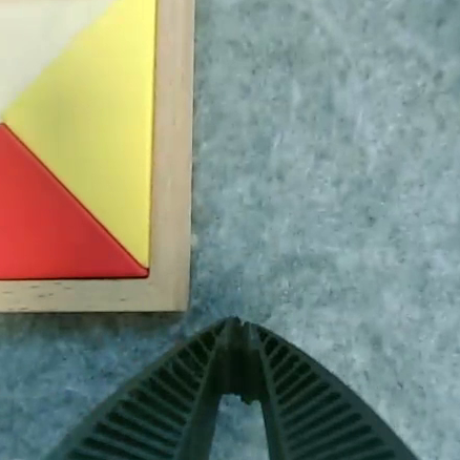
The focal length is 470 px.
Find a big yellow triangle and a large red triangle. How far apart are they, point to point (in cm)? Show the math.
Big yellow triangle: pixel (83, 117), depth: about 14.3 cm
Large red triangle: pixel (1, 221), depth: about 14.0 cm
Difference in the image plane: about 3.9 cm
Depth difference = 14.3 - 14.0 = 0.3 cm
Total distance = sqrt(difference in the image plane^2 + depth difference^2) = sqrt(3.9^2 + 0.3^2) = 3.9 cm
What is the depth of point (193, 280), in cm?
14.2
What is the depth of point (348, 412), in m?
0.092
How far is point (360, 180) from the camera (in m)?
0.142
